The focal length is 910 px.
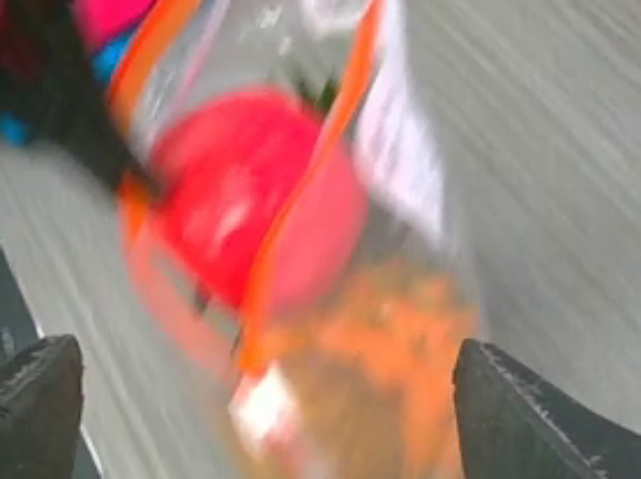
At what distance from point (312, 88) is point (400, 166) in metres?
0.04

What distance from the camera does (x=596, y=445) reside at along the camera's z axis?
0.10 m

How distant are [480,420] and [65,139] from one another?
0.15 m

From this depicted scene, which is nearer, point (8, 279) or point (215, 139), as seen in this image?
point (215, 139)

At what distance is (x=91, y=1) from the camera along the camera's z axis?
1.932 feet

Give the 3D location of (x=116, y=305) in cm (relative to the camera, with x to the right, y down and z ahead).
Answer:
(-11.7, 3.8, 51.4)

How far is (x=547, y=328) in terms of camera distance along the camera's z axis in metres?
0.47

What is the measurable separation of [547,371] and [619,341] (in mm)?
40

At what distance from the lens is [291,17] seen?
0.31 m

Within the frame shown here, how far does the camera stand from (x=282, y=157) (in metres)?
0.28

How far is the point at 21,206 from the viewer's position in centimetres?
55.8

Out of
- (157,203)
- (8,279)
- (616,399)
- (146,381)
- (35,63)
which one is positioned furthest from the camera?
(8,279)

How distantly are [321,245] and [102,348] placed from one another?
0.28 meters

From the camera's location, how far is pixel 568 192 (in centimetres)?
50.8

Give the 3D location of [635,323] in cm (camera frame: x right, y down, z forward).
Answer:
(16.0, 4.3, 46.6)

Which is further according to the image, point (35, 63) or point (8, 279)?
point (8, 279)

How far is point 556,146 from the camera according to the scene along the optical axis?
0.52m

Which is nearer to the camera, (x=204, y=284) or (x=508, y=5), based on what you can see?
(x=204, y=284)

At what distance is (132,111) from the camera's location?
0.30 meters

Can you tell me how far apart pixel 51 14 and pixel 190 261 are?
9.3 centimetres

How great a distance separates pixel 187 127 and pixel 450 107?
285mm

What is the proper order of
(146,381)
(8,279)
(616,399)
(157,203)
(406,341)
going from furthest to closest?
(8,279), (146,381), (616,399), (406,341), (157,203)

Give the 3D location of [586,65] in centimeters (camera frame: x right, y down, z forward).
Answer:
(15.8, -10.3, 54.6)
